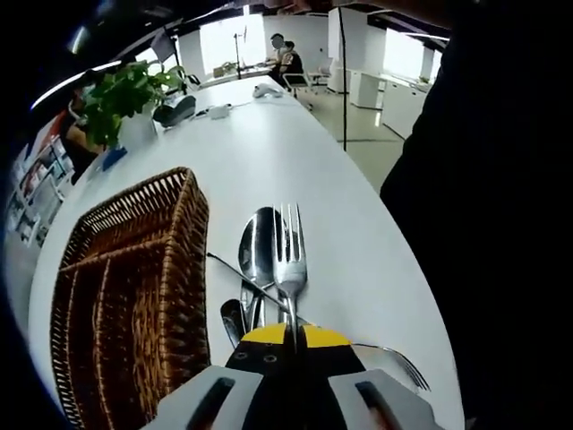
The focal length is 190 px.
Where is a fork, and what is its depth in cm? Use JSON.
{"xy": [289, 254], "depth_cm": 15.5}
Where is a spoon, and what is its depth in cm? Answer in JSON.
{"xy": [255, 255], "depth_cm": 15.5}
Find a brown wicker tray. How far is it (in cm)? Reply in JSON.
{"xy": [152, 233], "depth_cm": 17.8}
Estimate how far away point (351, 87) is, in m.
2.56
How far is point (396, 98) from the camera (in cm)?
175.7
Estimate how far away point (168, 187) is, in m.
0.18
